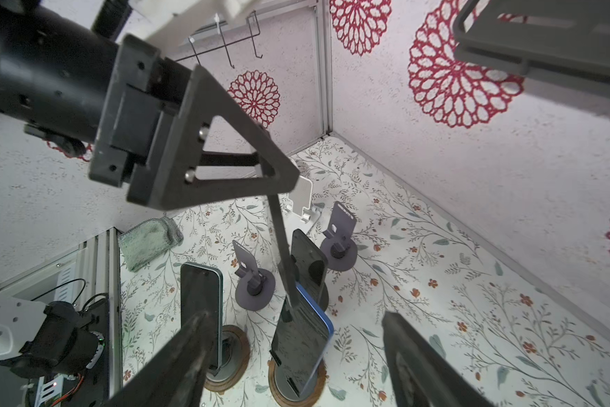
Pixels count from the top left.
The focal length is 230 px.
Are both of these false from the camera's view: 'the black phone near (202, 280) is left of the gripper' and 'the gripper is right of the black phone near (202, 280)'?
no

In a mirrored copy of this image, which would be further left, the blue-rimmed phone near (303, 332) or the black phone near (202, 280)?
the blue-rimmed phone

